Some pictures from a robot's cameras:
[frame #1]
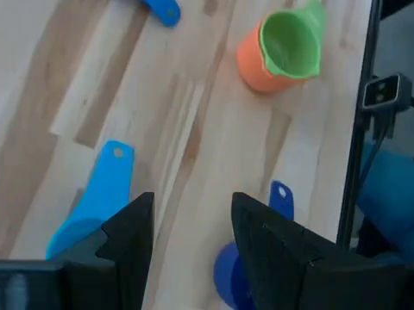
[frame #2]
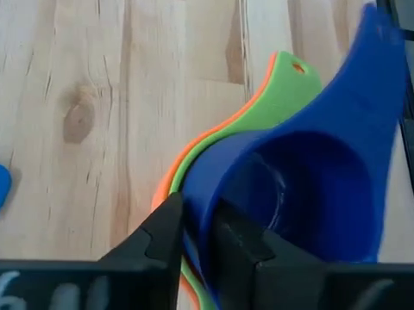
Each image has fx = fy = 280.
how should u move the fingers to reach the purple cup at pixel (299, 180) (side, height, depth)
1.9 inches right; 0.1 inches up; 0.7 inches forward.
